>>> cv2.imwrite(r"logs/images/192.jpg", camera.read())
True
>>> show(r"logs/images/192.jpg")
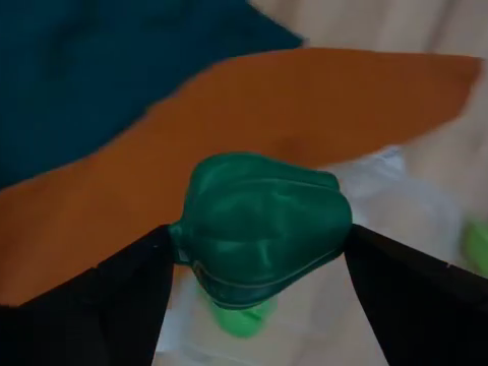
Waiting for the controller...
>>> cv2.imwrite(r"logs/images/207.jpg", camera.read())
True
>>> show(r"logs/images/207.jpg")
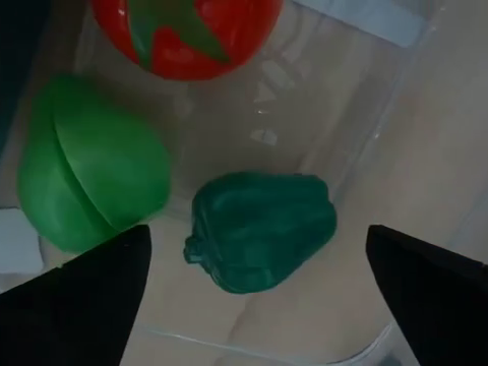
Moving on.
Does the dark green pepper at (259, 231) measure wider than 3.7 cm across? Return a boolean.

True

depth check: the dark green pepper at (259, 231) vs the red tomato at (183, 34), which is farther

The dark green pepper

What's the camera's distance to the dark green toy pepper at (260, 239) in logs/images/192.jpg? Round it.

9 cm

